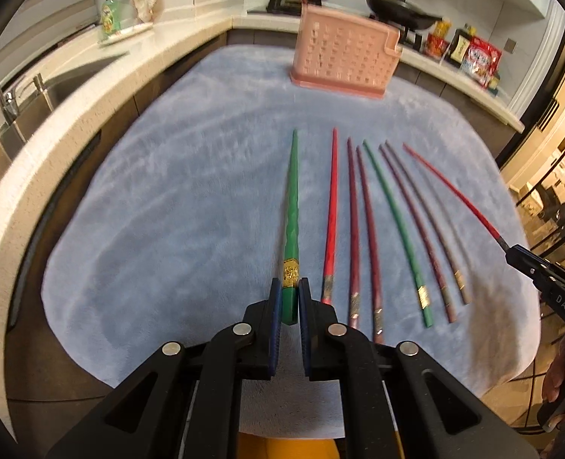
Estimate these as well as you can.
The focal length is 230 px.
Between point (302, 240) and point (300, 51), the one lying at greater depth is point (300, 51).
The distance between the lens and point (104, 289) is 6.1 inches.
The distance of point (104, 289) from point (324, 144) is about 11.3 inches.
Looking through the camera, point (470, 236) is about 9.3 inches away.
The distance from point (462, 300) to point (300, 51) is 16.7 inches.
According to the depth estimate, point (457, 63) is 25.8 inches from the camera.
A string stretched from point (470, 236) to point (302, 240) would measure 9.3 inches.
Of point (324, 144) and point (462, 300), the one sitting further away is point (324, 144).
